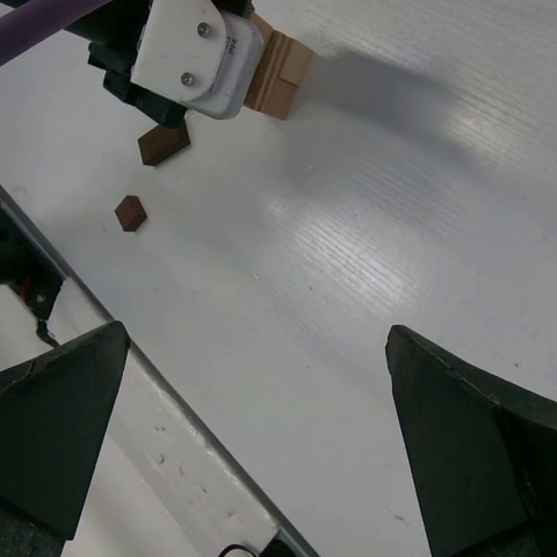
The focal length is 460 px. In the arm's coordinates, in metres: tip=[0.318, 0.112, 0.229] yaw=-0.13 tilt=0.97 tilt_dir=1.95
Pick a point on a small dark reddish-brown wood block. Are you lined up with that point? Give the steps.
Small dark reddish-brown wood block: at (131, 215)
Spot straight below the gripper: (441, 284)
Error right in the picture ≈ -0.327 m
Error up in the picture ≈ 0.060 m
Picture right, in the arm's axes = (cos(yaw), sin(yaw)) = (cos(-0.13), sin(-0.13)) = (0.992, -0.130)
Picture up, in the arm's axes = (-sin(yaw), cos(yaw)) = (0.130, 0.992)
Move = error right * picture right + error up * picture up = -0.327 * (0.992, -0.130) + 0.060 * (0.130, 0.992) = (-0.317, 0.102) m
New position = tip + move = (0.318, 0.112) + (-0.317, 0.102) = (0.001, 0.214) m
Length of the move = sqrt((-0.317)^2 + 0.102^2) = 0.333 m
Lined up (within 0.02 m)? 0.333 >= 0.02, so no
